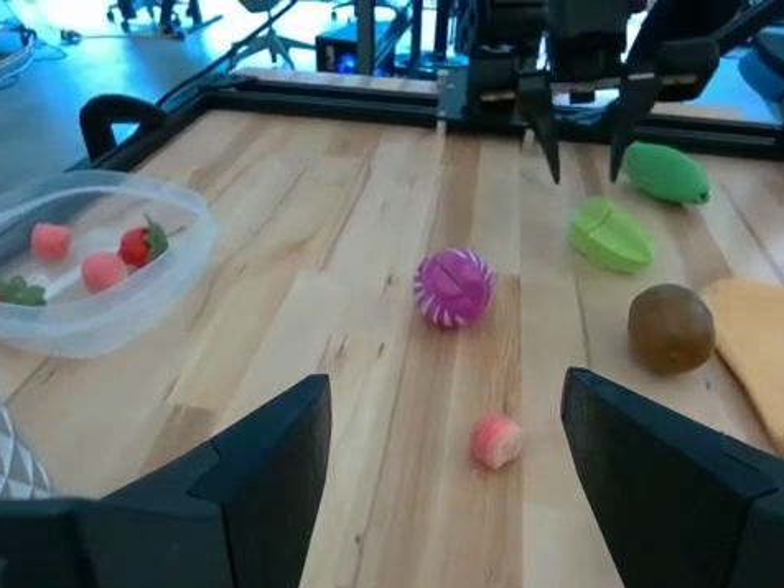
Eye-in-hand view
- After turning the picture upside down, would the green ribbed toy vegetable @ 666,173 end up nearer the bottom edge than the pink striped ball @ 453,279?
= yes
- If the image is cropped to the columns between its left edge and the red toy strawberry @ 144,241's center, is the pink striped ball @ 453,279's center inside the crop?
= no
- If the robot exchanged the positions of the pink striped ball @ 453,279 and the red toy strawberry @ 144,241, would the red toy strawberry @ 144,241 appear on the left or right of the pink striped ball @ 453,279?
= right
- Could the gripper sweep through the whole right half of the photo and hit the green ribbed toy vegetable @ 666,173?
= yes
